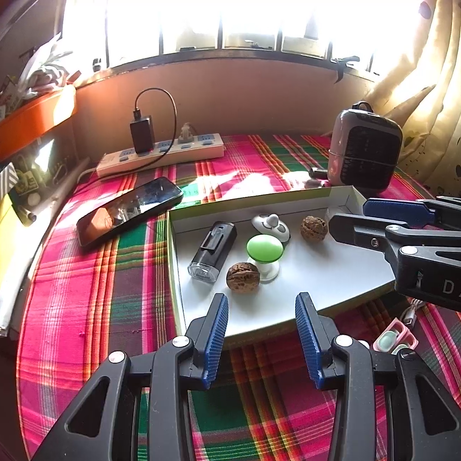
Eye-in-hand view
Operator: On which side should I place a label so it sits over the black charger, left or right?
Robot: left
Operator: Seen through the back of a slide of this image, which side holds the black charger, right or left?
Robot: right
Operator: If the image is revealed gradually from the bottom up, which of the black clip-on light or the white power strip appears first?
Robot: the black clip-on light
Operator: To help someone find the dark phone, should I tell them to look left of the walnut in the image?
Robot: yes
Operator: Would it be accurate to say the black charger is farther from the camera than the black clip-on light?
Robot: yes
Operator: Dragging a cursor across the photo from the left edge to the right edge, which would it pass first, the black clip-on light or the dark phone?
Robot: the dark phone
